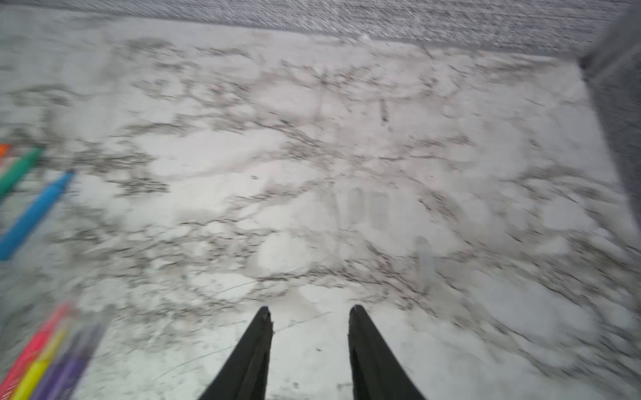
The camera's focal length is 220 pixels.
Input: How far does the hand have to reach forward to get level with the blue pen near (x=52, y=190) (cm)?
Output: 19.0 cm
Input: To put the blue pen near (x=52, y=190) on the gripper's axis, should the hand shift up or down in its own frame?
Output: down
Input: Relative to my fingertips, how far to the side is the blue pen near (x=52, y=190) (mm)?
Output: 332 mm to the left
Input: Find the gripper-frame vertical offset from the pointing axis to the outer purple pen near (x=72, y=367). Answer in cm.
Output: 14.3 cm down
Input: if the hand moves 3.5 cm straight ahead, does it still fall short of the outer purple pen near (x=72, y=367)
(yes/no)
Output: yes
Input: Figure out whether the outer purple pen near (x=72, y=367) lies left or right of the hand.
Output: left
